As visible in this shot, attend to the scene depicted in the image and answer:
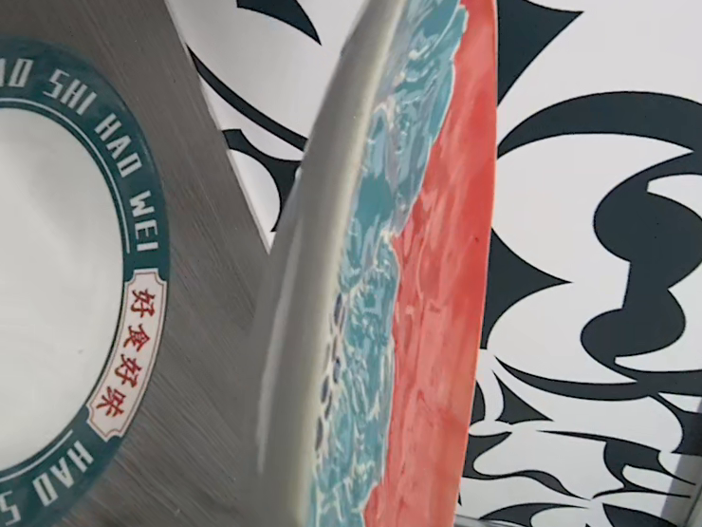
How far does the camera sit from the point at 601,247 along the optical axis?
54.0cm

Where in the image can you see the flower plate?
[405,278]

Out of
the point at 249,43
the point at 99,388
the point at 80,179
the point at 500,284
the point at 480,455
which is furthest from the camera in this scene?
the point at 480,455

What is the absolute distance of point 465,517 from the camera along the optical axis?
1.072m

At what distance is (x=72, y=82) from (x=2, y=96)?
3.7 cm

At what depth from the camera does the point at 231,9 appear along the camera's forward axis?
0.404 meters

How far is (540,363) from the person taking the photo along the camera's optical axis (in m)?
0.688

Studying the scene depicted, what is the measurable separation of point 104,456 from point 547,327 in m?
0.446

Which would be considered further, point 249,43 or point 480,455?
point 480,455

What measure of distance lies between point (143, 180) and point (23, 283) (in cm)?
8.4

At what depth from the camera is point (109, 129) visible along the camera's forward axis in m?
0.301

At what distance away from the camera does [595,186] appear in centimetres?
49.0

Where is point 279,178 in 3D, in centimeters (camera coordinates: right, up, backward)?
(-6.2, 6.7, -52.1)

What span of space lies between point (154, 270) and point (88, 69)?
11.3 cm

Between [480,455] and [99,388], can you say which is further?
[480,455]

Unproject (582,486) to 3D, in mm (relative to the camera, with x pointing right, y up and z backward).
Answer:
(289, -267, -888)

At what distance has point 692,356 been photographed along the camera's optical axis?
0.627 meters

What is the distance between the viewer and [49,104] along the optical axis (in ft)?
0.863
